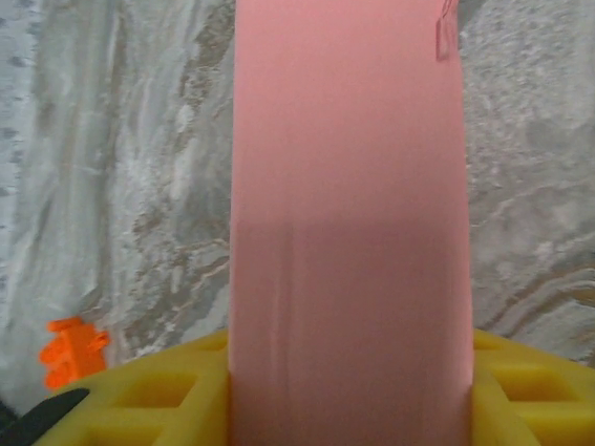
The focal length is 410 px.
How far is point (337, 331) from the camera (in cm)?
6.7
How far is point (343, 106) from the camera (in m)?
0.07
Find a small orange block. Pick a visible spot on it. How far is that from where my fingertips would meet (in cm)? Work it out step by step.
Where the fingertips would meet: pixel (344, 349), depth ≈ 9.3 cm
Small orange block: pixel (71, 357), depth ≈ 25.5 cm
Forward = object depth - fingertip depth = 25.5 - 9.3 = 16.2 cm
Right of the fingertips ≈ -16.8 cm
Down from the fingertips ≈ 6.7 cm
Straight-line distance = √(forward² + right² + down²) = √(16.2² + (-16.8)² + 6.7²) = 24.3 cm
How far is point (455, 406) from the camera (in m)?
0.07
